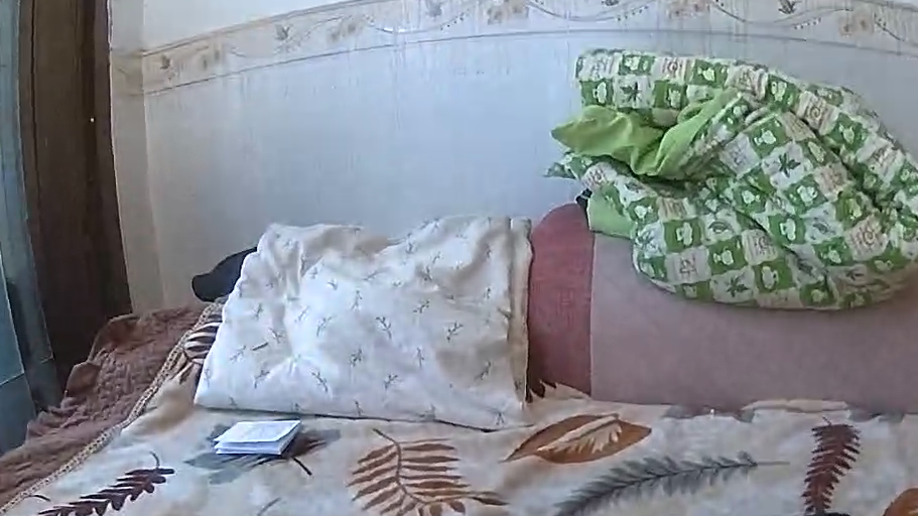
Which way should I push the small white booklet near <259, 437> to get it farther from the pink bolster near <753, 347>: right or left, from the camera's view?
left
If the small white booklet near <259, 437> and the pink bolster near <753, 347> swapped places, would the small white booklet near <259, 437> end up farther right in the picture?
yes
